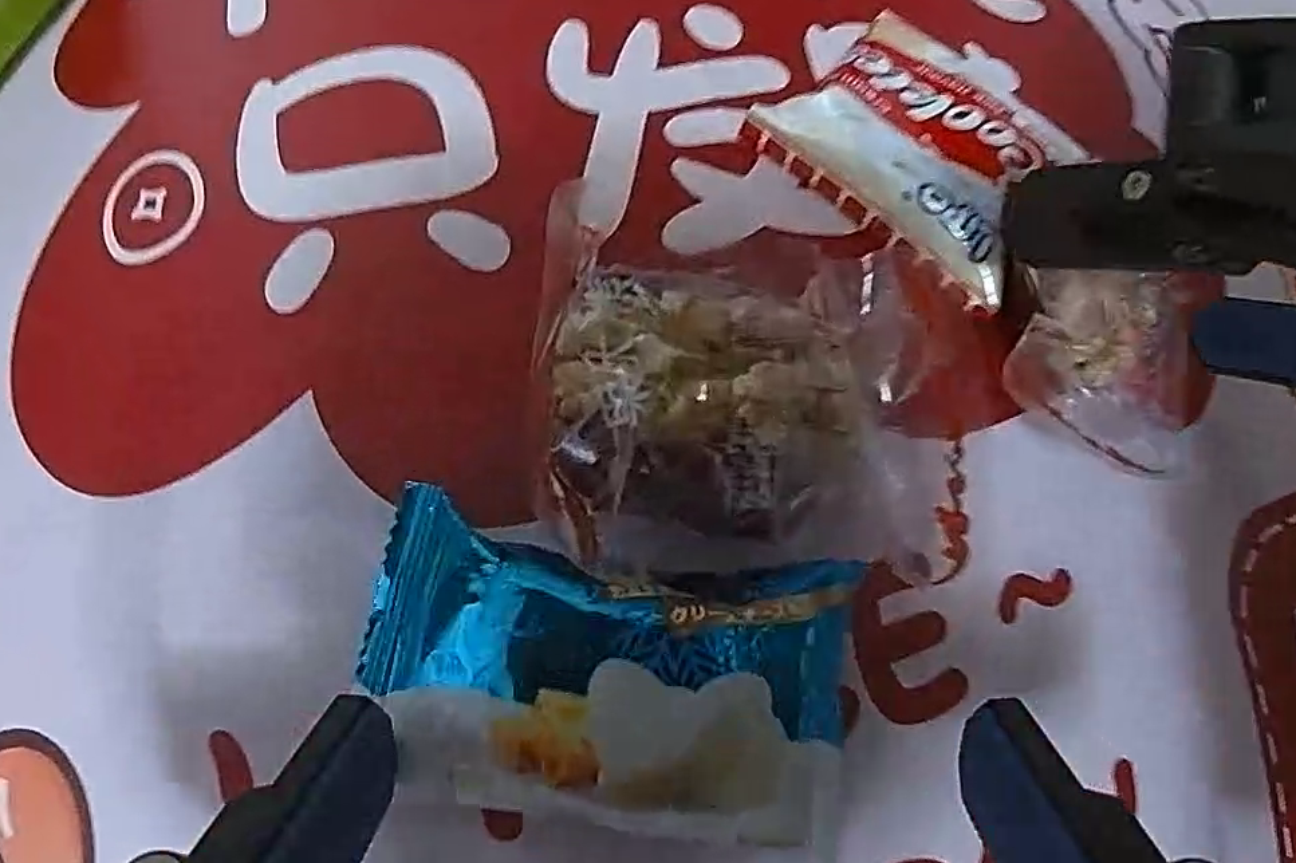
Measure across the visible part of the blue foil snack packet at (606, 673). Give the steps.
Actual size: about 7.7 cm
Edges: (366, 630), (841, 715)
Size in pixels = sqrt((841 - 366)^2 + (715 - 630)^2) = 483 px
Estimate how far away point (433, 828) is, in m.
0.122
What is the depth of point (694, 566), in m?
0.124
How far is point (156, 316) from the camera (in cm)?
13.7
